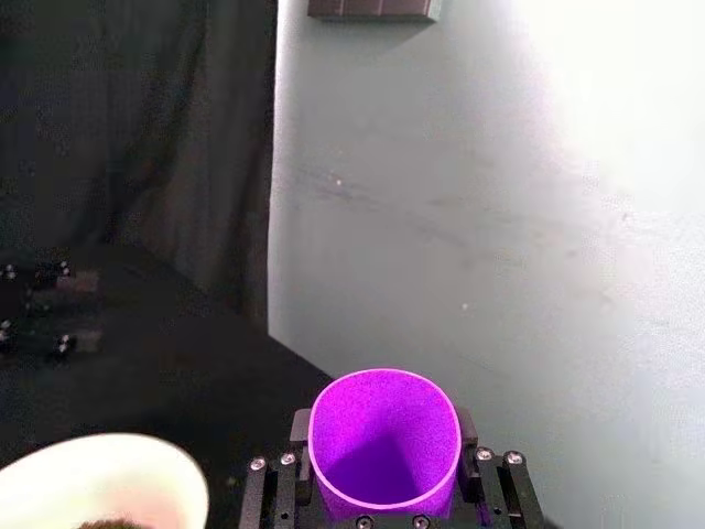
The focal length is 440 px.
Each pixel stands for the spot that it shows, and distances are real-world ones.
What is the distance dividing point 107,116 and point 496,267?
0.712 meters

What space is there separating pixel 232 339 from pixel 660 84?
0.625m

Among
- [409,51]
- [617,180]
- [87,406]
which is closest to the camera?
[87,406]

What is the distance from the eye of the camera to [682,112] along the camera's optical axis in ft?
1.674

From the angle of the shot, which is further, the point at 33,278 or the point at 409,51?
the point at 409,51

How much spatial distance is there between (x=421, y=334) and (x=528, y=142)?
370 mm

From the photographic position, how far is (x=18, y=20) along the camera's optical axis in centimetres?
63.6

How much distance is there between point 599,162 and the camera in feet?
1.875

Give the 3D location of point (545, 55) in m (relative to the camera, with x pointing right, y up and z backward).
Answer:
(0.268, 0.290, -0.594)

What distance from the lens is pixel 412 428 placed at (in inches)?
6.33

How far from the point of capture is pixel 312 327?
0.978 m

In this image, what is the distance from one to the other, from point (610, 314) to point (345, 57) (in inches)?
24.63

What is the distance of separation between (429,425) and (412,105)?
0.670m

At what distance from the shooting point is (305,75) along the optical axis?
34.55 inches

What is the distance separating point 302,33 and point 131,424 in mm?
775

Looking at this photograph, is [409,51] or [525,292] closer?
[525,292]

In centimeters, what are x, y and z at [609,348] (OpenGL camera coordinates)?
(35.8, -11.6, -59.7)

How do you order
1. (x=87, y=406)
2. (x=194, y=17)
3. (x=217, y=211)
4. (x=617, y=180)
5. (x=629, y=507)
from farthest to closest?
1. (x=217, y=211)
2. (x=194, y=17)
3. (x=629, y=507)
4. (x=617, y=180)
5. (x=87, y=406)

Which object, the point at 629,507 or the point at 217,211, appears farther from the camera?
the point at 217,211

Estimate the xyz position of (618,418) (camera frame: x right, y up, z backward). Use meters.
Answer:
(0.375, -0.215, -0.604)

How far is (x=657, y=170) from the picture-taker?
1.750 feet

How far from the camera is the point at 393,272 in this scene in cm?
81.0

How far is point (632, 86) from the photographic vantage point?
0.537 metres
